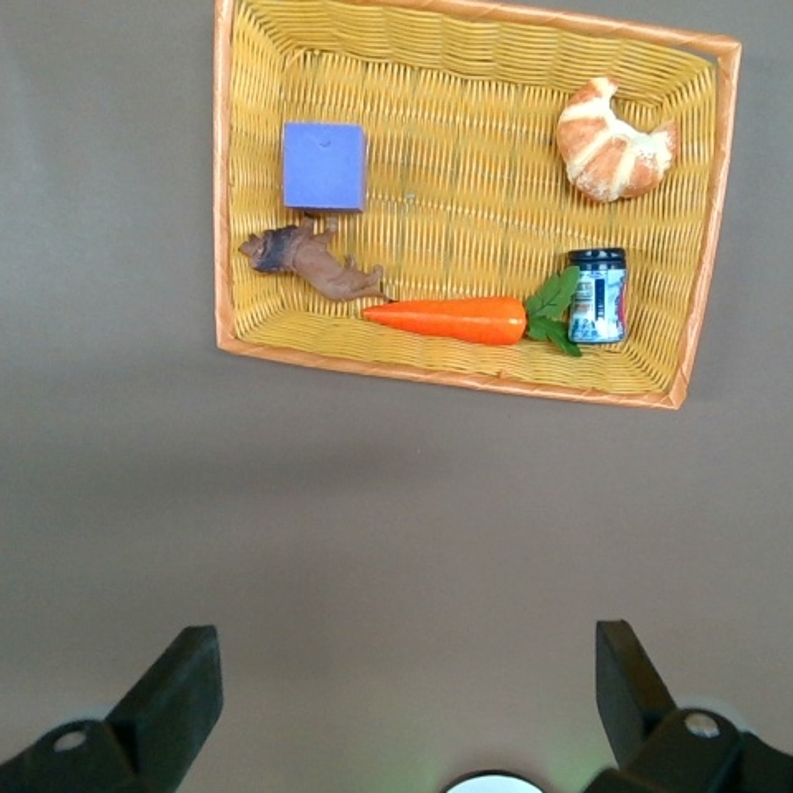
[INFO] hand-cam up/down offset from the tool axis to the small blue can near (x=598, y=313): up by 3.5 inches
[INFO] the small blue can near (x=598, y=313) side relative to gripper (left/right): right
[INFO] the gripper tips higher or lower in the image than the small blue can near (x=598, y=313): lower
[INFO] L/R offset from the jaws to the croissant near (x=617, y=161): right by 5.7 inches
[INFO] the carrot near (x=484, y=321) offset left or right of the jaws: right by 1.7 inches
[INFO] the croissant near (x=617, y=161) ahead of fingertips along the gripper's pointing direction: 14.6 inches
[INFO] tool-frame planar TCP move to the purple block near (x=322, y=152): left by 3.4 inches and up by 8.3 inches
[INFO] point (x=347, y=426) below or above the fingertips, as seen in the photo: above
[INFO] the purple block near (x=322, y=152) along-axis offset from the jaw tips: 14.1 inches
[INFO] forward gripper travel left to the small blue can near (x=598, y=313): 15.1 inches
